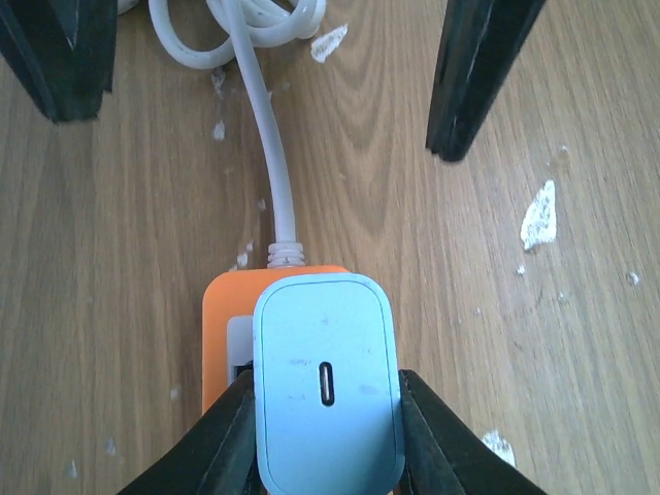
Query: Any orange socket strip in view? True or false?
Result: True.
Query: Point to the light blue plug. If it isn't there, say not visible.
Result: <326, 382>
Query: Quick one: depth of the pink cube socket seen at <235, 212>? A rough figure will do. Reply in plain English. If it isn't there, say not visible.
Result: not visible
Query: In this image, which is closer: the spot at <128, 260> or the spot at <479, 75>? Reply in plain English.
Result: The nearer one is the spot at <479, 75>.
